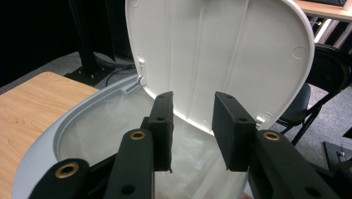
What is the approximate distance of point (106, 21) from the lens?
1418mm

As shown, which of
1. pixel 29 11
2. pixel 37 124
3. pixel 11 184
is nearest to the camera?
pixel 11 184

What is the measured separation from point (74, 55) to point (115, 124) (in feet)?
6.012

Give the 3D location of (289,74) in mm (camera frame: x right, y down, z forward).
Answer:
(77, -16, 122)

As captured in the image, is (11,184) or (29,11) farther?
(29,11)

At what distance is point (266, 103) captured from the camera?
144 millimetres

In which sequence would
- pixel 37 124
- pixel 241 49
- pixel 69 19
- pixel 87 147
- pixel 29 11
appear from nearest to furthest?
pixel 241 49, pixel 87 147, pixel 37 124, pixel 29 11, pixel 69 19

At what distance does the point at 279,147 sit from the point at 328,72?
0.706 metres

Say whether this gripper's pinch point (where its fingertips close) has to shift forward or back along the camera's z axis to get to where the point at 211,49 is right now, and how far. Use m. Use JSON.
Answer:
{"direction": "forward", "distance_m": 0.039}

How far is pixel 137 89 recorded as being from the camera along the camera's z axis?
0.755 feet

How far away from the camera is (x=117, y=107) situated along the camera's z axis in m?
0.234

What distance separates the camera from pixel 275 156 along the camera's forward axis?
0.058 metres

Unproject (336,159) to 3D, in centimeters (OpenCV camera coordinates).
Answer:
(98.7, 37.2, 110.1)

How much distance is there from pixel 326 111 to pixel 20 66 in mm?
2301

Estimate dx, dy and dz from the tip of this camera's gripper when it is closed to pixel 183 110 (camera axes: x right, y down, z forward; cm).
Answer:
(0.0, 0.7, 10.7)

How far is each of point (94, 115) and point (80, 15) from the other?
1.393m

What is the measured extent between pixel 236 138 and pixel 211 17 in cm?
9.8

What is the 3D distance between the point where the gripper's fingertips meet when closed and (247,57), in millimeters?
63

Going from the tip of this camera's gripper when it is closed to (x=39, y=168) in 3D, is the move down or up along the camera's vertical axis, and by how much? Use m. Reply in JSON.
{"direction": "down", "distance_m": 0.047}

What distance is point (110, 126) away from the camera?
241mm

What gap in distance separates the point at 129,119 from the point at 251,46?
0.192 meters

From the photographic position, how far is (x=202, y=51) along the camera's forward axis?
15.7cm

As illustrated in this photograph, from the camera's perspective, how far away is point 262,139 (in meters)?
0.067

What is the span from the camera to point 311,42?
10.4 cm

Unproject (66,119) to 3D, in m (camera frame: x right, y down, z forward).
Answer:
(-0.107, 0.020, 0.176)

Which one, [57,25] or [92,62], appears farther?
[92,62]

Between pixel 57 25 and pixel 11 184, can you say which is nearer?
pixel 11 184
